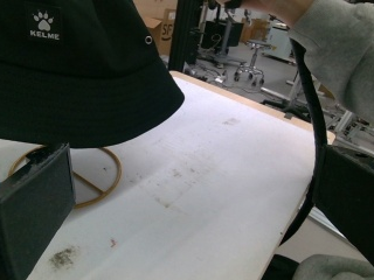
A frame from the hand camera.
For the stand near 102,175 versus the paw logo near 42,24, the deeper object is the stand.
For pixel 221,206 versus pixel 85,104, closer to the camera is pixel 85,104.
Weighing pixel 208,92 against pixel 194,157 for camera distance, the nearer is pixel 194,157.
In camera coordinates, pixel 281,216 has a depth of 38.9 cm.
